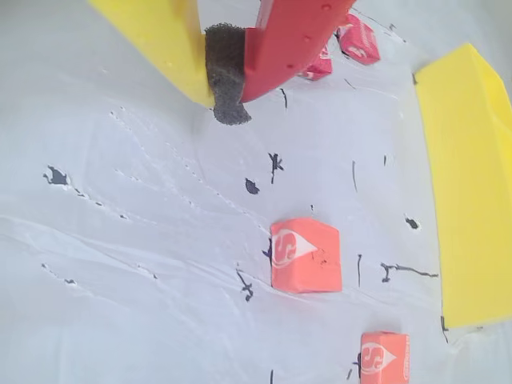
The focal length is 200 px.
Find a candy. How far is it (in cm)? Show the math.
Position in the image: (305, 254)
Edges: (304, 217), (306, 292)
Span in pixels = sqrt((306 - 304)^2 + (292 - 217)^2) = 75 px
Physical span: about 9.7 cm
Distance = focal length * physical span / span in pixels = 200 * 9.7 / 75 = 25.9 cm
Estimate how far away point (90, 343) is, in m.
0.202
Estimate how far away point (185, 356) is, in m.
0.230
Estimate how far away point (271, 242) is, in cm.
29.7
